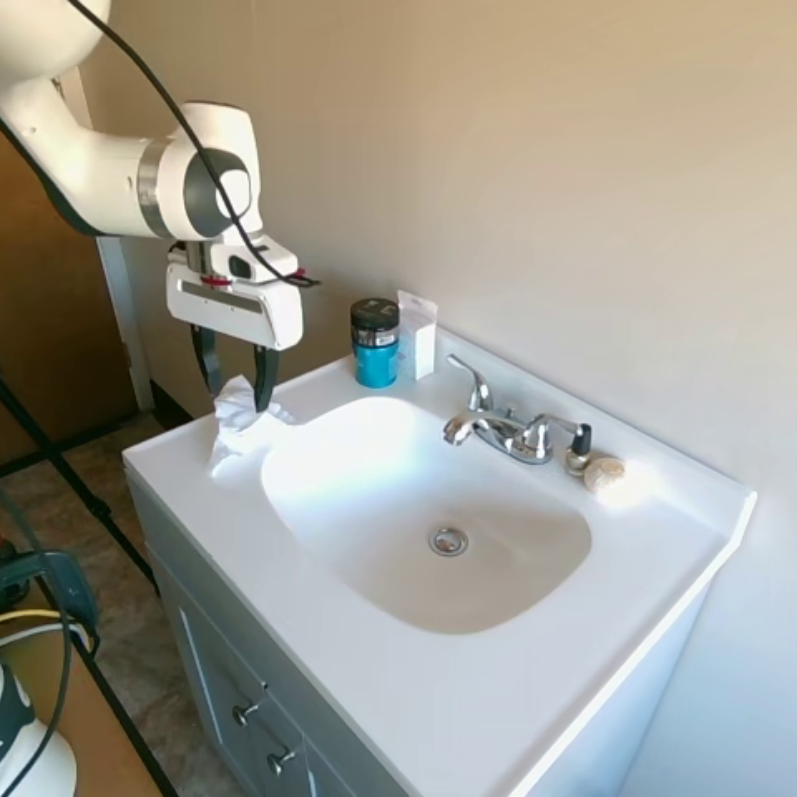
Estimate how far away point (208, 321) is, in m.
0.80
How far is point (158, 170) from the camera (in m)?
0.60
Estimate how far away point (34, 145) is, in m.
0.56
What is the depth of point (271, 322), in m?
0.73
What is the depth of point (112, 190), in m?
0.61
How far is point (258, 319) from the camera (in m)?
0.74
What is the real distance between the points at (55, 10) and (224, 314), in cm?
39.0
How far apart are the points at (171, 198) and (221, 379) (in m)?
0.30
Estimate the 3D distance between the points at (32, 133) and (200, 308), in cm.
27.5
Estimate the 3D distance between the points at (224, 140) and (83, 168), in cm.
13.4
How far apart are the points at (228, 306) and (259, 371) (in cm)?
8.3
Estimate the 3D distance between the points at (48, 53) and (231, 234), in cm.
29.1
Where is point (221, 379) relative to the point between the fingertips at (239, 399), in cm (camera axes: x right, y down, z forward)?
-2.9, -2.6, 1.8
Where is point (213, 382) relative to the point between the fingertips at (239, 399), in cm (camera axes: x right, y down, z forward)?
-3.7, -2.1, 0.8
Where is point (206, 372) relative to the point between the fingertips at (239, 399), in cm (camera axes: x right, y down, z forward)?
-4.3, -3.4, 0.3
